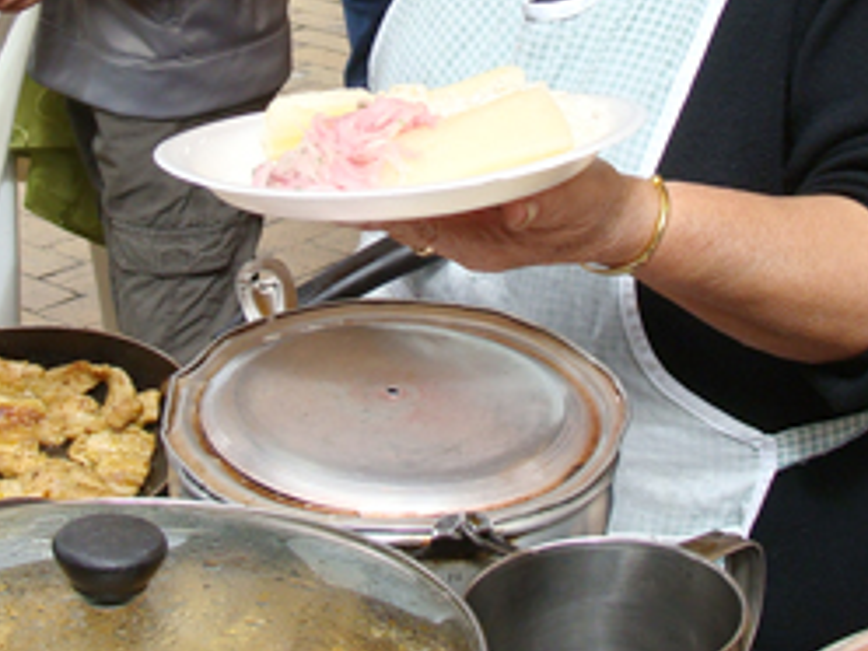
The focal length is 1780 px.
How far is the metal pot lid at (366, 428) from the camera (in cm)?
133.0
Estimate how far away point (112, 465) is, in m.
1.684
